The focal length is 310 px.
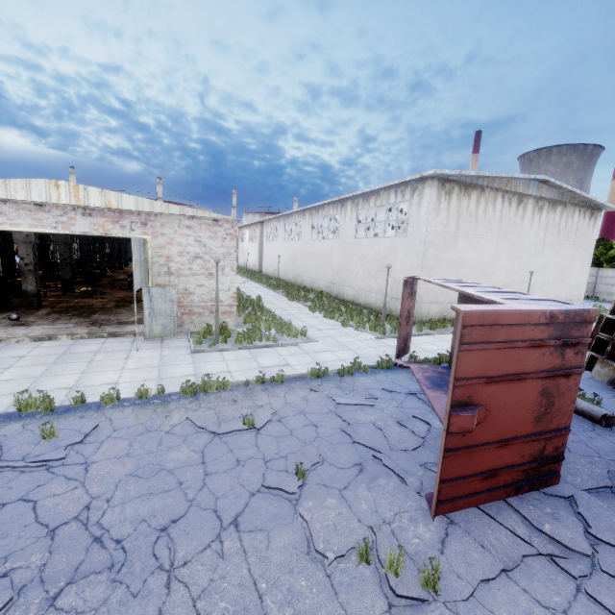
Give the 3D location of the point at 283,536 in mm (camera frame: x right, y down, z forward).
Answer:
(-316, 3077, 4129)

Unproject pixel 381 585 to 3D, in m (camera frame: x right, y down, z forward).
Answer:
(0.87, 3.24, 3.58)

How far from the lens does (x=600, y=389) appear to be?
31.8 ft

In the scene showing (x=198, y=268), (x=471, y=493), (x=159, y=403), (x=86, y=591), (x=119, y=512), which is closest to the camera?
(x=86, y=591)

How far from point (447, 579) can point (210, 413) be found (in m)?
5.24

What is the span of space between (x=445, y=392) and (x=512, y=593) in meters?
5.29

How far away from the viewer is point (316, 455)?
5691 mm

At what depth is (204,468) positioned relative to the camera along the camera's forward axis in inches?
209

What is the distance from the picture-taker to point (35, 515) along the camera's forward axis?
4242 mm

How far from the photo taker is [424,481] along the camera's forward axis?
5227 mm

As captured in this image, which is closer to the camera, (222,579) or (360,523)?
(222,579)

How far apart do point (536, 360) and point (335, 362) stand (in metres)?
6.79

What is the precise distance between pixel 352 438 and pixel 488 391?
9.85 ft

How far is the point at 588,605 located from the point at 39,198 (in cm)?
1605

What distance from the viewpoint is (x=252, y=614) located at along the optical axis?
10.6 ft

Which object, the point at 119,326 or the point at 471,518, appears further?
the point at 119,326

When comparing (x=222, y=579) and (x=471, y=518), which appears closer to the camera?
(x=222, y=579)

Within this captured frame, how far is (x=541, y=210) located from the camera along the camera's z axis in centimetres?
1973

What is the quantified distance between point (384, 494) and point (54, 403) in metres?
7.24

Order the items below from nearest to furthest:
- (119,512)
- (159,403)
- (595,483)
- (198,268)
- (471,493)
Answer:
(119,512) < (471,493) < (595,483) < (159,403) < (198,268)

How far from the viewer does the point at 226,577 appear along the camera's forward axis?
11.8 feet

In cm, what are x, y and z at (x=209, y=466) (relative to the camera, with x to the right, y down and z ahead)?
(-170, 278, 537)

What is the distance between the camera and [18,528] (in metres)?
4.05
